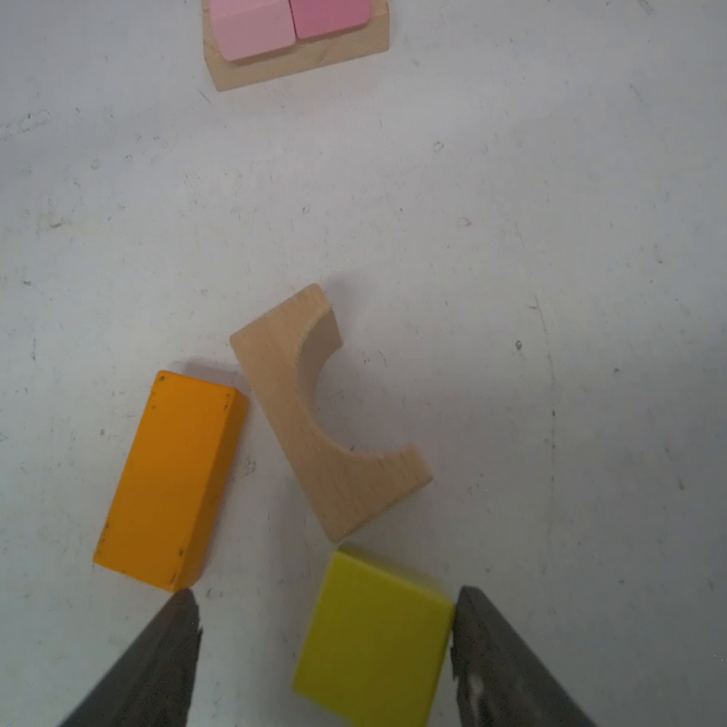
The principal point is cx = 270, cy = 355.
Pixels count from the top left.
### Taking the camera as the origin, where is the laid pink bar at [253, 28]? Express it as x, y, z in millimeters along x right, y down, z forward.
(-24, -121, 146)

